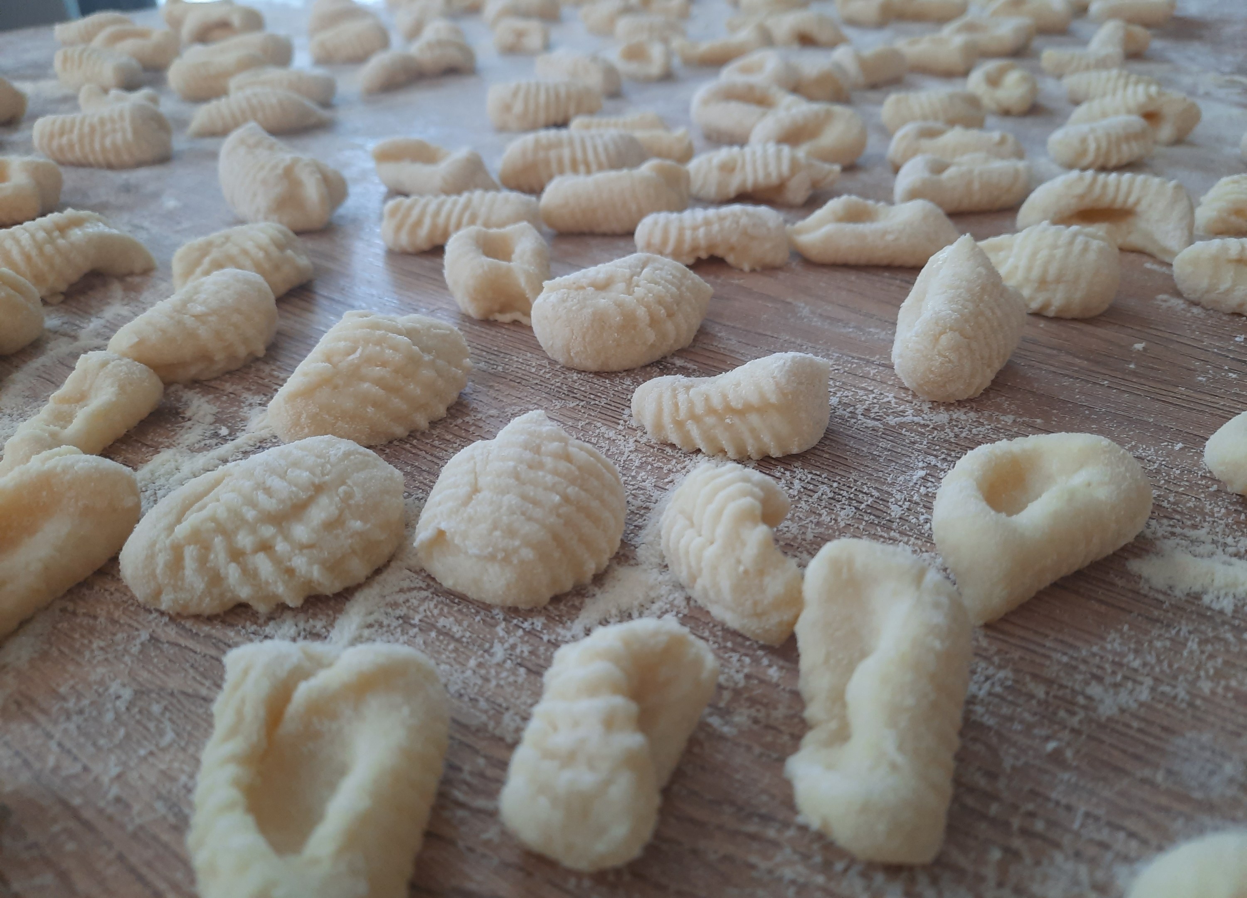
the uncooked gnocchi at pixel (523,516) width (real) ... 2.3 cm.
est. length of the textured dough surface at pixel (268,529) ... 3.1 cm.
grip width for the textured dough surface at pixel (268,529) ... 1.6 cm.
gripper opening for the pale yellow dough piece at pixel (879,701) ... 1.5 cm.
